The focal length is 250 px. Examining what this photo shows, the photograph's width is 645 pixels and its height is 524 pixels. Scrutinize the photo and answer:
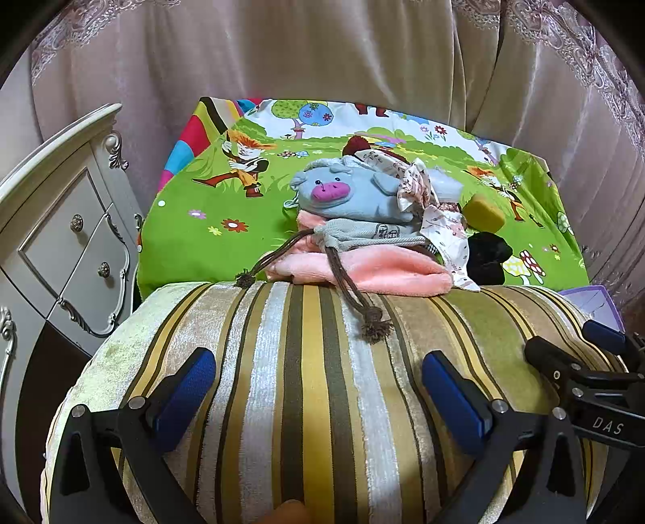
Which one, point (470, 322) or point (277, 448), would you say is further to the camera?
point (470, 322)

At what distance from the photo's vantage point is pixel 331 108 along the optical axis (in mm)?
608

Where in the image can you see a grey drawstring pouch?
(363, 236)

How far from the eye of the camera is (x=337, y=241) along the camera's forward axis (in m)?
0.205

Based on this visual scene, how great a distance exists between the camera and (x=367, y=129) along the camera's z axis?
620mm

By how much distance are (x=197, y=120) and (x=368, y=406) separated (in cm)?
47.7

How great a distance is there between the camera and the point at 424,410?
8.8cm

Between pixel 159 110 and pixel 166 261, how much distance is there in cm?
53.3

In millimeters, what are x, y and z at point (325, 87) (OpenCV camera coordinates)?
(23, -544, 556)

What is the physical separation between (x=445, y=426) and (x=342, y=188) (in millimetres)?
217

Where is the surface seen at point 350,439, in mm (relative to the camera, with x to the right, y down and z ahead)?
(12, 61, 79)

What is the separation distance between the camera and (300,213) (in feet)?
0.806

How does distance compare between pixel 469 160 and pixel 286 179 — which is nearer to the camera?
pixel 286 179

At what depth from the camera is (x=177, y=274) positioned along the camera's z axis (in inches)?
9.74

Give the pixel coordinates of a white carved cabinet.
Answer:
(60, 241)

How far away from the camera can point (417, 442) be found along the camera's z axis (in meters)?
0.076

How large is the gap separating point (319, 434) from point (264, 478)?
1.08 inches

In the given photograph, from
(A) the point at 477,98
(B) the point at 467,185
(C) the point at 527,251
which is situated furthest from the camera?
(A) the point at 477,98

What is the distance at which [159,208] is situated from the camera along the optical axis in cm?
26.4
